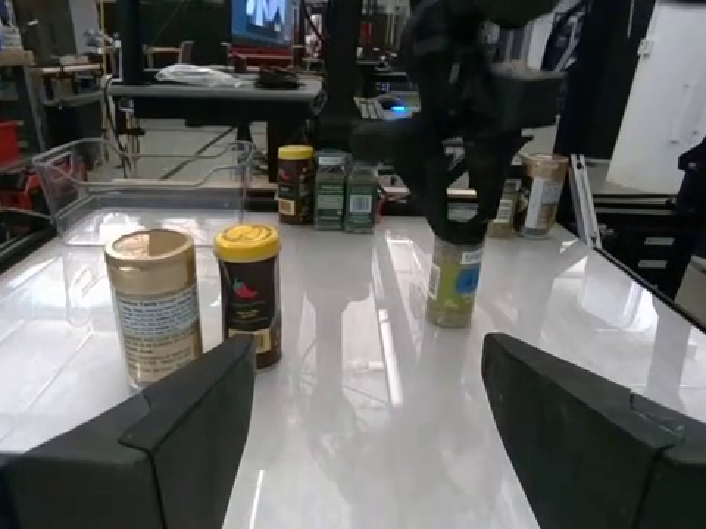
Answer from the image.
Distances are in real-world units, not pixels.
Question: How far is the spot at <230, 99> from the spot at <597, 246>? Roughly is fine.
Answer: 79cm

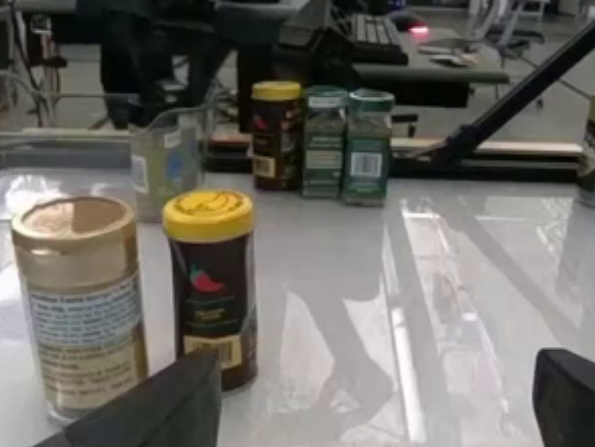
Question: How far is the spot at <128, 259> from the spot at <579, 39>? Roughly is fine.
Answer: 57cm

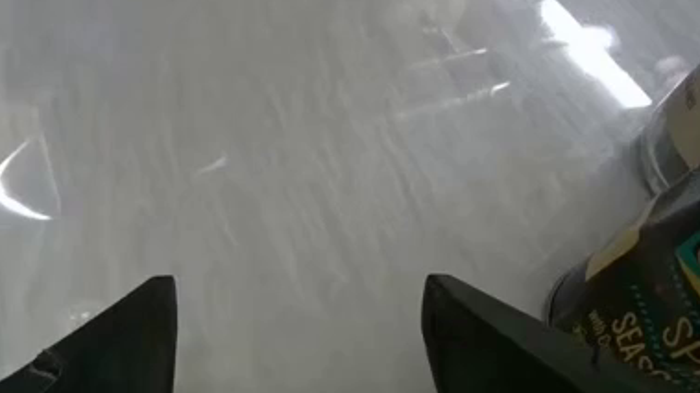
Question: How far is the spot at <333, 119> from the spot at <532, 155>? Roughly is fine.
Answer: 6cm

